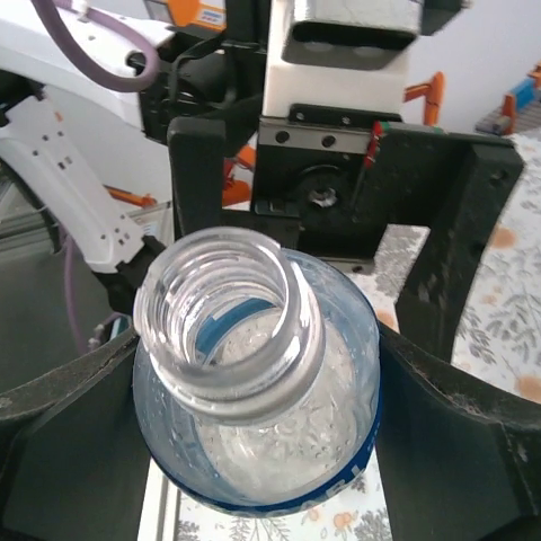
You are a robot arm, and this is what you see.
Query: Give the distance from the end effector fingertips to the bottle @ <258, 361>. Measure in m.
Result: 0.060 m
